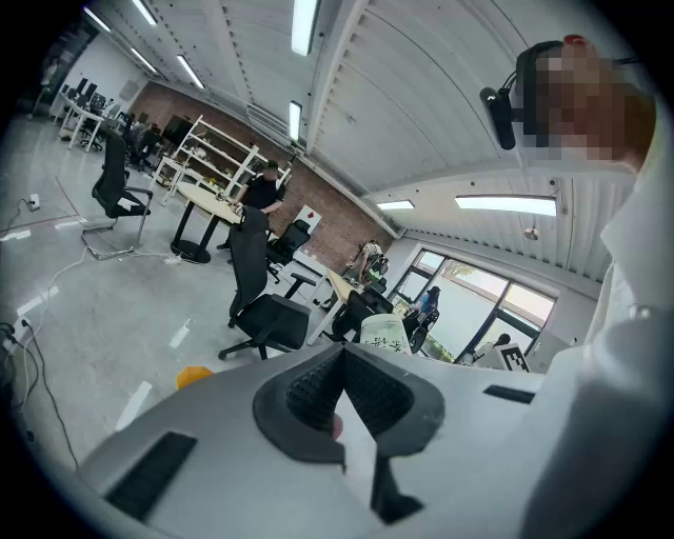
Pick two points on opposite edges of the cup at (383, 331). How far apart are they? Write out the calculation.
True size ≈ 5.2 cm
Edge pixels: (361, 328), (405, 334)
Apparent size = √((405 − 361)² + (334 − 328)²) = 44 px
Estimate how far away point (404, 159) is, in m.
2.250
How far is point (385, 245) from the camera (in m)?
5.546
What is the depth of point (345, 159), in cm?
332.7
